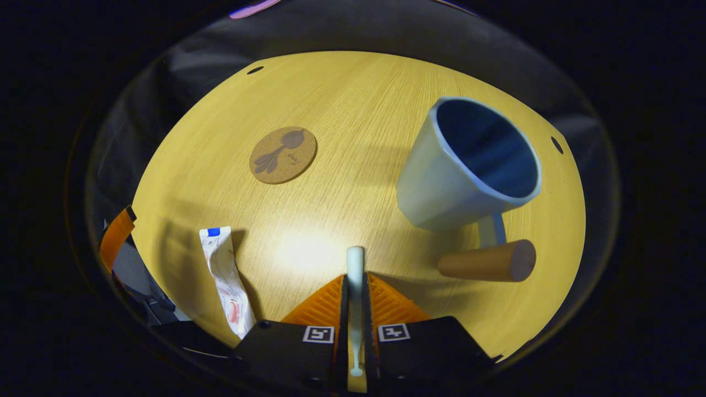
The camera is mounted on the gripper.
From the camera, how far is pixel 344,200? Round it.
Maybe 16 cm.
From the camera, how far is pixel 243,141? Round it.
Maybe 20 cm.
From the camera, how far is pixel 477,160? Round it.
Maybe 12 cm.
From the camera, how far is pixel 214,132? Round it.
Maybe 22 cm.
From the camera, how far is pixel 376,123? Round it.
Maybe 19 cm.
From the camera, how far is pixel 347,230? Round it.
Maybe 15 cm.
